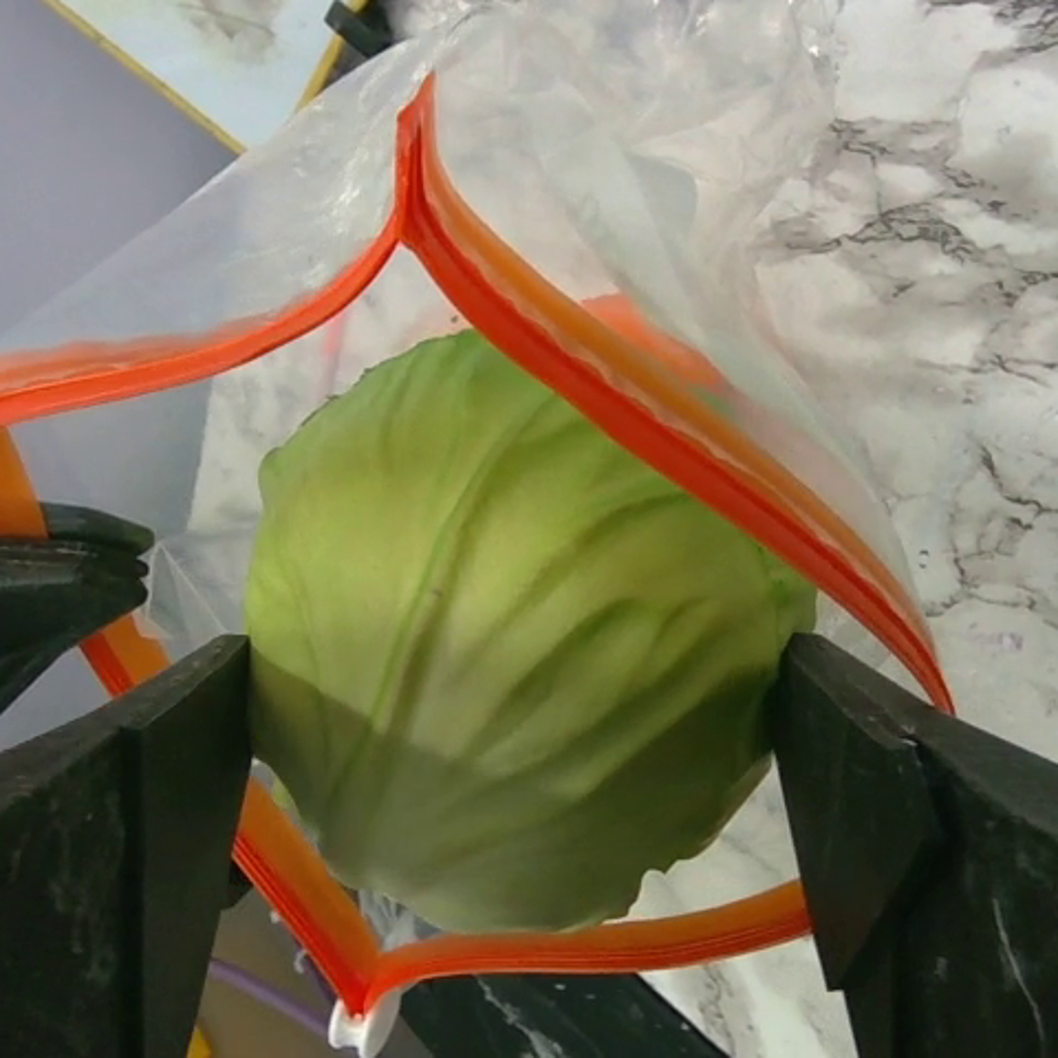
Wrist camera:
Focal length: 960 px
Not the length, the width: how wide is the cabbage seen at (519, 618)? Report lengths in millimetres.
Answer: Roughly 80 millimetres.
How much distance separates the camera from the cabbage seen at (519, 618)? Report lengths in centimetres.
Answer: 12.0 centimetres, roughly.
